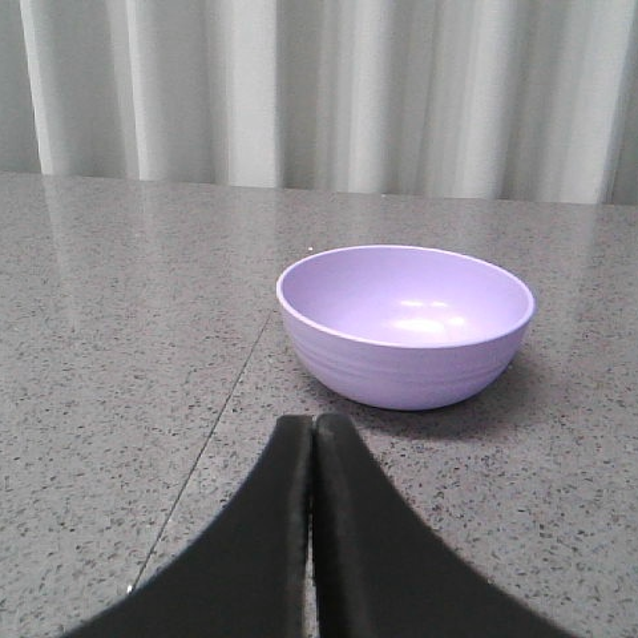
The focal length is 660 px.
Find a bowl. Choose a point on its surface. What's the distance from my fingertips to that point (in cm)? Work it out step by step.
Where the fingertips would meet: pixel (313, 464), depth ≈ 12.0 cm
Bowl: pixel (400, 326), depth ≈ 39.9 cm
Ahead = object depth - fingertip depth = 39.9 - 12.0 = 27.9 cm
Right of the fingertips ≈ 5.3 cm
Down from the fingertips ≈ -1.4 cm
Distance = sqrt(ahead^2 + right^2 + down^2) = sqrt(27.9^2 + 5.3^2 + (-1.4)^2) = 28.4 cm
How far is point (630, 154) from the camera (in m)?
0.748
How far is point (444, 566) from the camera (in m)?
0.072
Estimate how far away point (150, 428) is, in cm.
33.0
